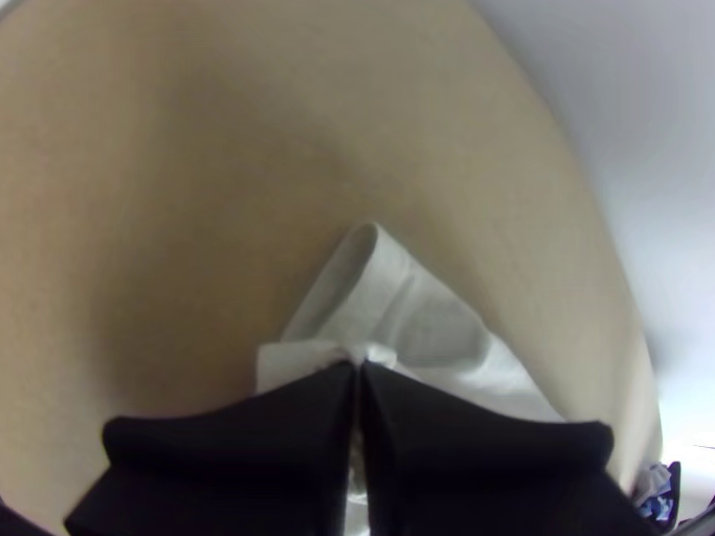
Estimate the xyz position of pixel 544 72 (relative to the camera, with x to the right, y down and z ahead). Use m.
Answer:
(0.212, -0.222, 0.326)

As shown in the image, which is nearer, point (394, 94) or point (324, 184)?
point (324, 184)

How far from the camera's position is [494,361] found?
0.18 meters

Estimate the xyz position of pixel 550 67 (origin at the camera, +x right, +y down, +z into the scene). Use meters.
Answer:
(0.215, -0.225, 0.316)

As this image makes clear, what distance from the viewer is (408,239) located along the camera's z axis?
0.587 feet

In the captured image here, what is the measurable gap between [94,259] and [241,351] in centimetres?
7.0

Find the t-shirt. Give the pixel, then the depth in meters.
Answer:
[433,327], 0.162 meters

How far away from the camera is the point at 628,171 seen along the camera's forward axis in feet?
1.14

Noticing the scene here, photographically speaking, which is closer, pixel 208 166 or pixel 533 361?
pixel 208 166

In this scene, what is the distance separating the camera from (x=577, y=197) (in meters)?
0.27

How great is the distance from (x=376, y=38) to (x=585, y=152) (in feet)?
1.11

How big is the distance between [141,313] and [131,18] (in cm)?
13.5

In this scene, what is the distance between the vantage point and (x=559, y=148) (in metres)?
0.26

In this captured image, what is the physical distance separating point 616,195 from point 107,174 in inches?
20.66

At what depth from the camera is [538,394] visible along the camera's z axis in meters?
0.22

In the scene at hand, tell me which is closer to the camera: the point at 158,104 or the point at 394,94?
the point at 158,104

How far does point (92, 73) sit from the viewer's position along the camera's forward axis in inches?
4.18

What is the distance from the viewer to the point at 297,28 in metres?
0.15
